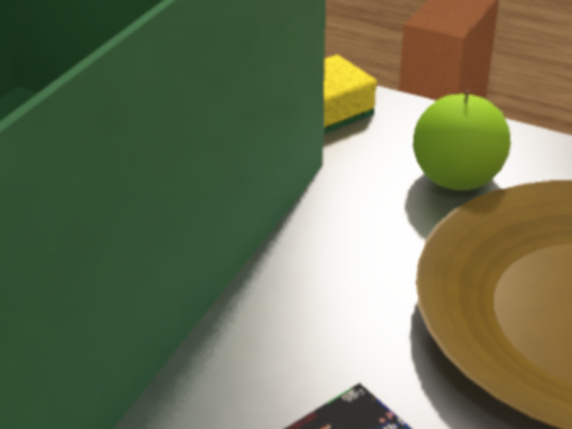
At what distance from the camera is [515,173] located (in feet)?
2.458

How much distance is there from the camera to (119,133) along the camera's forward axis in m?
0.477

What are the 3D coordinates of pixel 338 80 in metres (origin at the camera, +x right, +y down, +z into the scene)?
(0.044, -0.111, 0.799)

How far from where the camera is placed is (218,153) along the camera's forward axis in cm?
58.3

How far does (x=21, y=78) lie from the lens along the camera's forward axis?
851 mm

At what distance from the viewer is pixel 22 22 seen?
812 millimetres

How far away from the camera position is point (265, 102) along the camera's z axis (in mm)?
628

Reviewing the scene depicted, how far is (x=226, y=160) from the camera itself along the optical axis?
0.597 meters

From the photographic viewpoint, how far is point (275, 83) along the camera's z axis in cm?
63.5

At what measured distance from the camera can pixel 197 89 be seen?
538mm
